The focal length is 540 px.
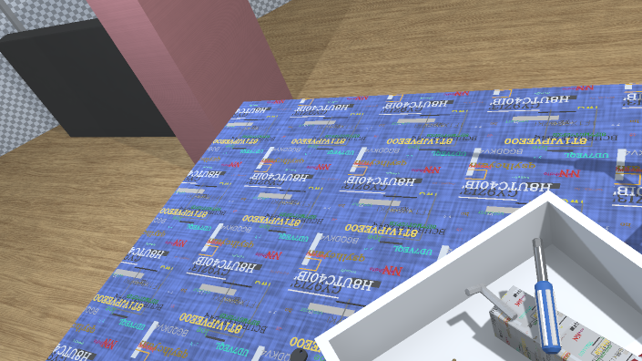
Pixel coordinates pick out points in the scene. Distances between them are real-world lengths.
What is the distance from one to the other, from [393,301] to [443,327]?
7.9cm

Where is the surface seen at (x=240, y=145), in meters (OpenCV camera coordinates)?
(-0.150, -0.065, 1.025)

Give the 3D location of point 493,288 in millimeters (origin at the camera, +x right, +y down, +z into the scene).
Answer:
(195, 122, 611)

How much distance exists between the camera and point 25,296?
203.3cm

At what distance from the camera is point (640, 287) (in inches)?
19.99

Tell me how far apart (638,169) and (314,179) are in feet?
1.48

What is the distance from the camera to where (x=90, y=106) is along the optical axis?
103.46 inches

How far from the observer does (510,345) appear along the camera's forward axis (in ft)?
1.81

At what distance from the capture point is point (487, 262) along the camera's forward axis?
593mm

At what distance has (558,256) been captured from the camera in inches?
24.08

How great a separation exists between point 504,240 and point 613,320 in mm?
129

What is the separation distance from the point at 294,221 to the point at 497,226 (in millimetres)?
329

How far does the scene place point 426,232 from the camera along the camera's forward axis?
71.0 centimetres

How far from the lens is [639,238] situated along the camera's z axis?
23.52 inches

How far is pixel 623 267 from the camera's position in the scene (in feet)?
1.70

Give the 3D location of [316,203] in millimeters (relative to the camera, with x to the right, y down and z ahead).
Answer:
(-7, 36, 829)
